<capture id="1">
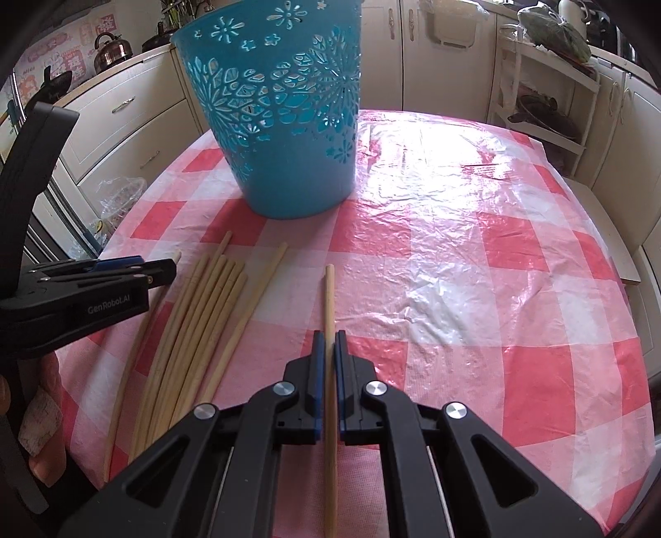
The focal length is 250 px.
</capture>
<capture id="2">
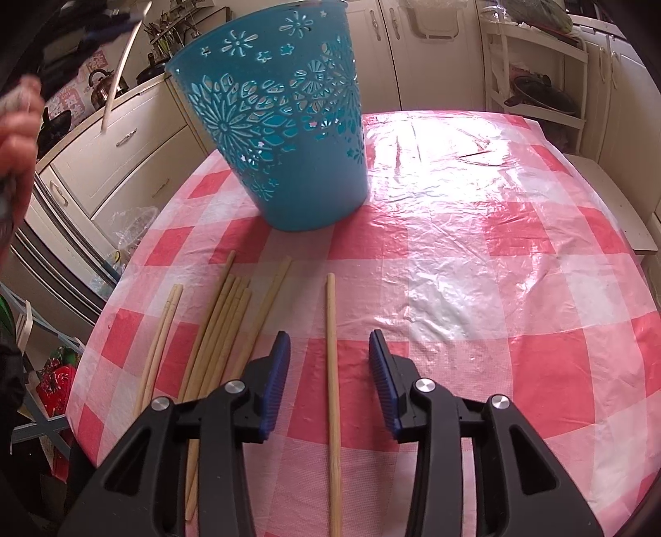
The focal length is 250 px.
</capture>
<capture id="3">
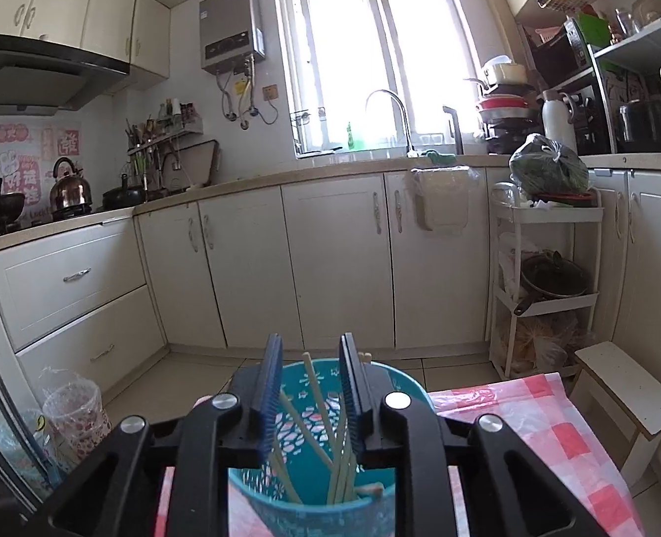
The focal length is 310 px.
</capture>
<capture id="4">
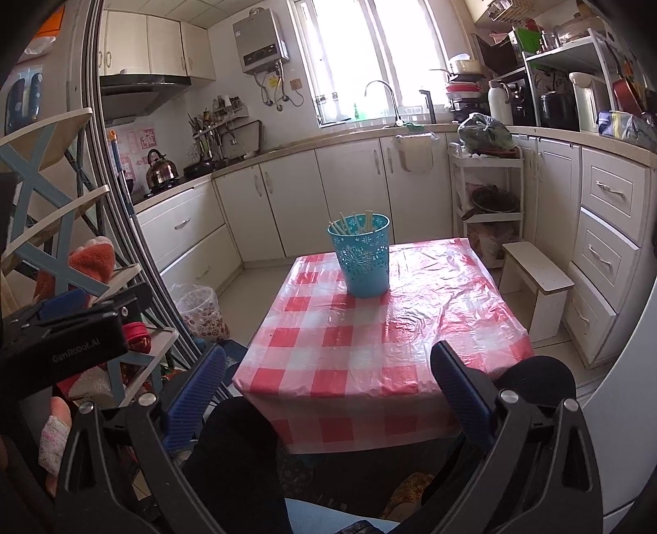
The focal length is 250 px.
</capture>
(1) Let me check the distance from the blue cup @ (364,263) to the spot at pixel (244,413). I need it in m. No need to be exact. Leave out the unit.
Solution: 0.38
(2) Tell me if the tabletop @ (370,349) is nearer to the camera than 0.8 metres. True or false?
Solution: True.
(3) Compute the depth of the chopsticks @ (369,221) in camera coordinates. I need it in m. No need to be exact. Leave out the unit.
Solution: 0.56
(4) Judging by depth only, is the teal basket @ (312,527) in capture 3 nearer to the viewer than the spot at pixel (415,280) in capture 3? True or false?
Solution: True.
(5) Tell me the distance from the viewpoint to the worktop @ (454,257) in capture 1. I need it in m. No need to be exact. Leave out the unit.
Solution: 0.15
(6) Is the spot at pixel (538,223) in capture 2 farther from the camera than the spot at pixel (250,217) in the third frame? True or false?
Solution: False.
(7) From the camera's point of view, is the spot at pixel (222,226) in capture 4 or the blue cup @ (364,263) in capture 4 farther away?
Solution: spot at pixel (222,226) in capture 4
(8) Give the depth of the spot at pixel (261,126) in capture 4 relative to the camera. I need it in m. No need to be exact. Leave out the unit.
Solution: 1.74
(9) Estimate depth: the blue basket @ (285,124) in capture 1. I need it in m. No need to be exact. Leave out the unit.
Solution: 0.12
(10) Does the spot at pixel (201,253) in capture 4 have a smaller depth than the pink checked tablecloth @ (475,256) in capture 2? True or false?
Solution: False.
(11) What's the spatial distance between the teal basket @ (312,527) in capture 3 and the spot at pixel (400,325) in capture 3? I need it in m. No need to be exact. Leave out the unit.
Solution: 1.06
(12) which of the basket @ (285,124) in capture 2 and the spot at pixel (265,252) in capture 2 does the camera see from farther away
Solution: spot at pixel (265,252) in capture 2
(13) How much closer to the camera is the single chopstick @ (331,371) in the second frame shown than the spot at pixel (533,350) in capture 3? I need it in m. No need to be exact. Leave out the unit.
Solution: 0.67
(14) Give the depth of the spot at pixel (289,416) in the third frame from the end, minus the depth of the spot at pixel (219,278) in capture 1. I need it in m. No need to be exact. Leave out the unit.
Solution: -0.05
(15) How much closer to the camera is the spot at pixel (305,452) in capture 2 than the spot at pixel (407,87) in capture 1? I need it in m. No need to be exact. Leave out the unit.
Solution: 0.67
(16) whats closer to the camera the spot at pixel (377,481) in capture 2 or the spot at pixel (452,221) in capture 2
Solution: spot at pixel (377,481) in capture 2
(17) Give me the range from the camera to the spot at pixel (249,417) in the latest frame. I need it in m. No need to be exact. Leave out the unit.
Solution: 0.41
